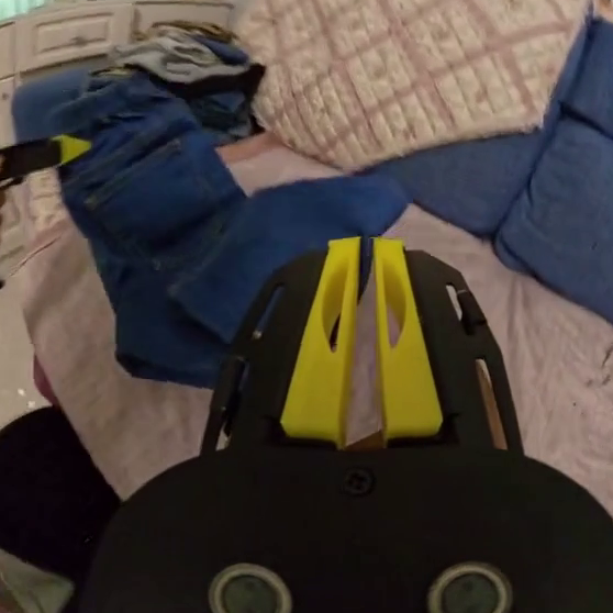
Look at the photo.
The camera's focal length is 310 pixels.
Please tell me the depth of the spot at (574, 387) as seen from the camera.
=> 44.5 cm.
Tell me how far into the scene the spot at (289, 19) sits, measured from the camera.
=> 83.7 cm.
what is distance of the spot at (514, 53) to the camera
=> 45.2 cm.
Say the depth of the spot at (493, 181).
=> 62.8 cm.
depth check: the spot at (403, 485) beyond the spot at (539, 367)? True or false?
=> False.
